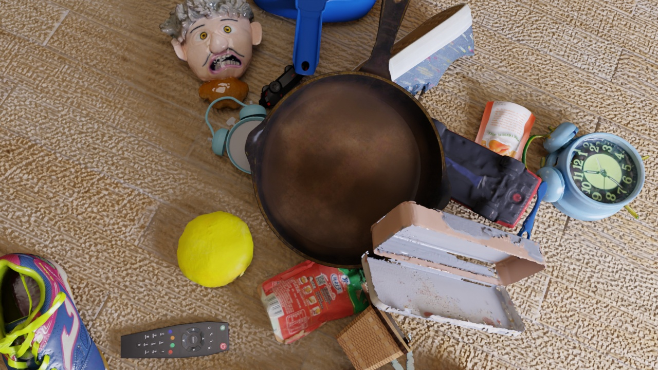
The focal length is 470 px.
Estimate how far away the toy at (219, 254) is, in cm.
57.7
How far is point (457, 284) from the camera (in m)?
0.484
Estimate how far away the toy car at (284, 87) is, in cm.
63.9
